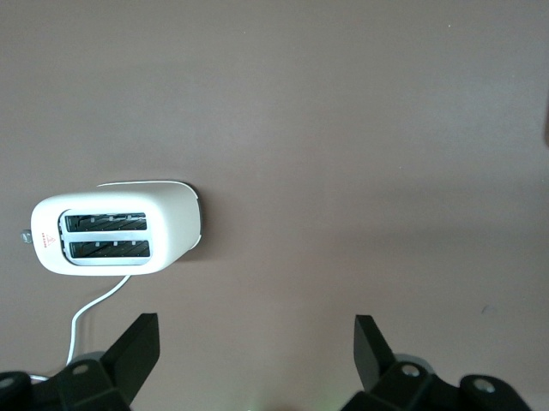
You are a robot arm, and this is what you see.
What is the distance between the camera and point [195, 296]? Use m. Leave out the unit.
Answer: 0.674
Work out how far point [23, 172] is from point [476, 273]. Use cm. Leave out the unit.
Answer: 90.2
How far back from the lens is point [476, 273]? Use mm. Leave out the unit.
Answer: 617
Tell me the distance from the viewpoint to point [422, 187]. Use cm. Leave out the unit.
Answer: 59.8
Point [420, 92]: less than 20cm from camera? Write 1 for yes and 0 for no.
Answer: 0
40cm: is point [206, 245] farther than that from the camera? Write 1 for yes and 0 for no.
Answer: 1
